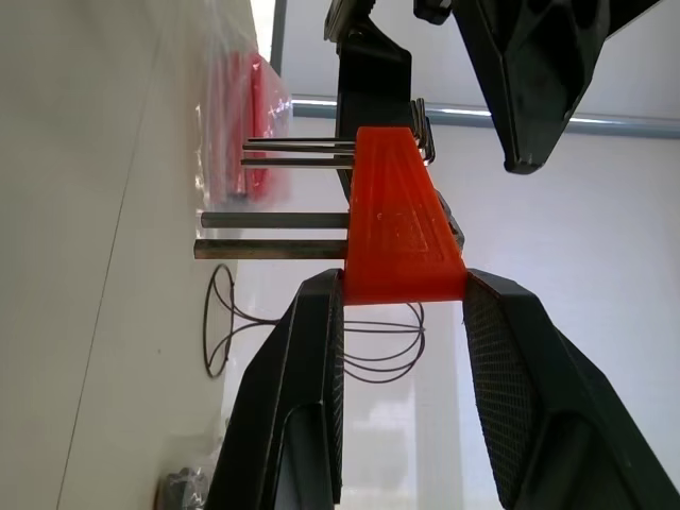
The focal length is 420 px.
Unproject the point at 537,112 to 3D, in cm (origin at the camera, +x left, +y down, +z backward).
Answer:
(-4.7, -3.3, -9.7)

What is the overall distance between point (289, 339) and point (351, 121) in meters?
0.105

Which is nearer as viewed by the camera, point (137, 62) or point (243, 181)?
point (137, 62)

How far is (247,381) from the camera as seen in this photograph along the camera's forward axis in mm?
66

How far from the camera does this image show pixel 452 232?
3.97 inches

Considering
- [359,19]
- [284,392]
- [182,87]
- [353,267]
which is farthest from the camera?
[182,87]

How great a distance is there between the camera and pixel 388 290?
0.302 ft

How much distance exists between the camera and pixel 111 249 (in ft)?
0.961

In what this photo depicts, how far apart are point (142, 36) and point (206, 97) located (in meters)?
0.124

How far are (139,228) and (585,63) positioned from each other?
31.8cm

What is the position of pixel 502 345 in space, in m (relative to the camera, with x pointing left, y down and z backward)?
(-0.029, 0.016, -0.072)

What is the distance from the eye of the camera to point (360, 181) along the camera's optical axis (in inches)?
4.35

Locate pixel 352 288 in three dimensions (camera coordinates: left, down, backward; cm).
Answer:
(-0.4, 0.7, -9.2)

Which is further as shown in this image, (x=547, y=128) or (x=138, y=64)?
(x=138, y=64)

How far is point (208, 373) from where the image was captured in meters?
0.547

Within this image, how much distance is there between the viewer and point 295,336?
7.1cm

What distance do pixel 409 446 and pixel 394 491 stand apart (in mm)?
69

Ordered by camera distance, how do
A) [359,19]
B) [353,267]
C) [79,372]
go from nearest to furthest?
[353,267], [359,19], [79,372]

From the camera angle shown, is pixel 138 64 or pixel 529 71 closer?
pixel 529 71

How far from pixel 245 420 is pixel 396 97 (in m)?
0.141

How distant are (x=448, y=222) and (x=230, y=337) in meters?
0.568

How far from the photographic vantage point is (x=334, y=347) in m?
0.069

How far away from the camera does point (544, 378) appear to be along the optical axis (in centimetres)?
6.1
